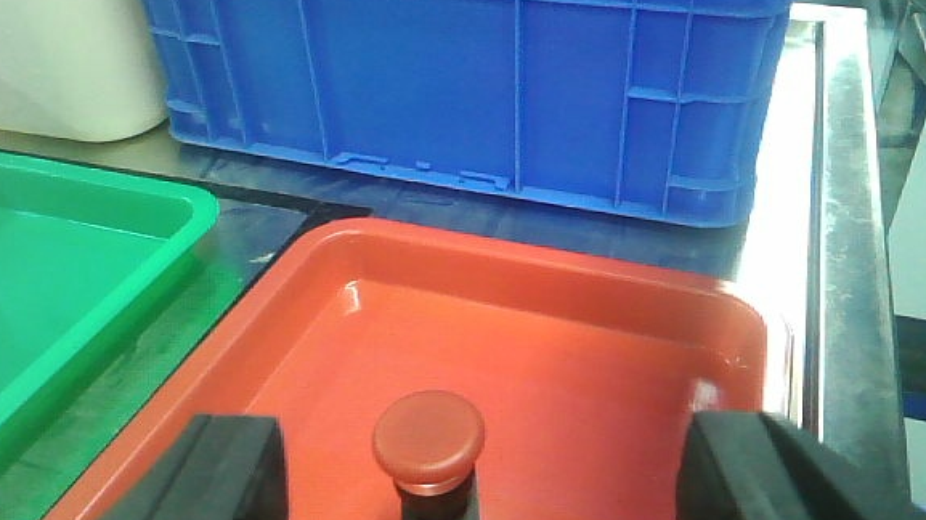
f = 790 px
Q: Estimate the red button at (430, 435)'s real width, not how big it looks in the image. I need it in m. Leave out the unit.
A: 0.036
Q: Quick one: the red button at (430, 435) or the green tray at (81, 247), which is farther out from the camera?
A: green tray
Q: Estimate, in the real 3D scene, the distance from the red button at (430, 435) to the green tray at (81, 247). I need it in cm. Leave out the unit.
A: 32.7
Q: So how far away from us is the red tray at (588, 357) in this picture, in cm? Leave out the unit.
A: 39.7
